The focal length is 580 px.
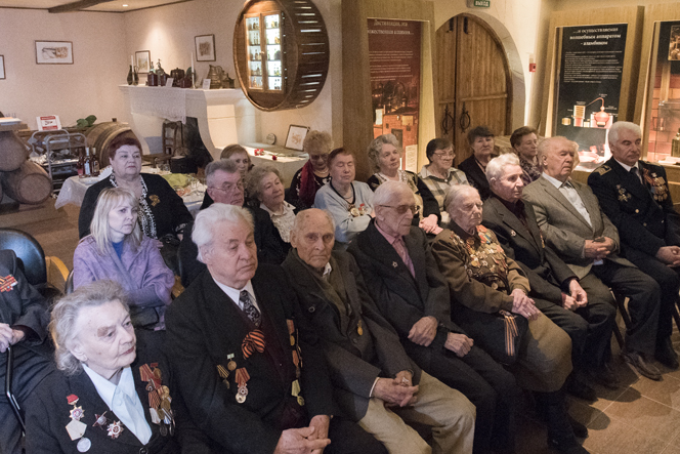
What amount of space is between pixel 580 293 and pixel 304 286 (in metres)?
1.75

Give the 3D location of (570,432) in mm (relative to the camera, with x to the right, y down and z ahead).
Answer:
(1108, 986, 2844)

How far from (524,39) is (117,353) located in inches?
274

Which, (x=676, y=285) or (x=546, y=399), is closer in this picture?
(x=546, y=399)

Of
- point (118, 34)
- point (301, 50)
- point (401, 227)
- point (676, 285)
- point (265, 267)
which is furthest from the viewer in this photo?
point (118, 34)

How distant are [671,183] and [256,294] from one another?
5214mm

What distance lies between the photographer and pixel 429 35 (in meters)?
5.93

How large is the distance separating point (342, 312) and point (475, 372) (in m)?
0.71

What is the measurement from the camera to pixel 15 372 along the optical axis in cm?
245

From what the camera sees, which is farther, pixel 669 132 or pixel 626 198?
pixel 669 132

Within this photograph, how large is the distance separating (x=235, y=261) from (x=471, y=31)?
5881 mm

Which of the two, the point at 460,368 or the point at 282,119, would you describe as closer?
the point at 460,368

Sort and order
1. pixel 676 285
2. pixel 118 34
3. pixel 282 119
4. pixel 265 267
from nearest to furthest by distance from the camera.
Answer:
1. pixel 265 267
2. pixel 676 285
3. pixel 282 119
4. pixel 118 34

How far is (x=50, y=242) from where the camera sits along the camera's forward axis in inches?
248

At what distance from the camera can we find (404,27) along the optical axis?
5.71 metres

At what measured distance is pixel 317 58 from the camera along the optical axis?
210 inches

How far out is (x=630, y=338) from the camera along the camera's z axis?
3.63 metres

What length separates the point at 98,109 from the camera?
426 inches

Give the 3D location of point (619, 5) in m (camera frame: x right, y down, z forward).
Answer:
(3.38, -2.68, 6.99)

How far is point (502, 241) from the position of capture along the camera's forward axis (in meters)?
3.41

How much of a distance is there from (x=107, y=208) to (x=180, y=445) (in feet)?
3.93

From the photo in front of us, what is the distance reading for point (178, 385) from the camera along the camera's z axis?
82.0 inches

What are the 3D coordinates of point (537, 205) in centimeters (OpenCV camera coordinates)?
(126, -14, 374)
